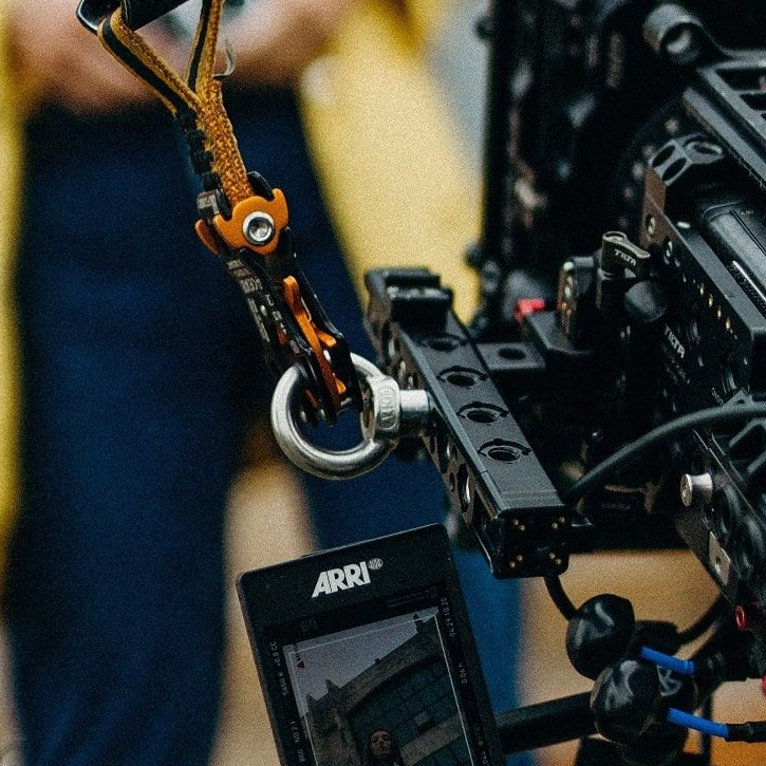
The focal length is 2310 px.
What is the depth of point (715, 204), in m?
0.816
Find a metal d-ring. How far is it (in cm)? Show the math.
Location: (375, 424)
Endpoints: (277, 436), (430, 410)
Size in pixels = √((430 - 277)² + (436 - 410)²) = 155 px
Real size ≈ 5.3 cm
Depth = focal length × real size / size in pixels = 2310 × 5.3 / 155 = 79.0 cm
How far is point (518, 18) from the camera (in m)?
1.012
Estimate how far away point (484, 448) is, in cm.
77.9
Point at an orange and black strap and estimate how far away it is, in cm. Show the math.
Location: (242, 207)
Endpoints: (120, 8), (337, 412)
Size in pixels = √((337 - 120)² + (412 - 8)²) = 459 px
Real size ≈ 15.0 cm
Depth = focal length × real size / size in pixels = 2310 × 15.0 / 459 = 75.5 cm
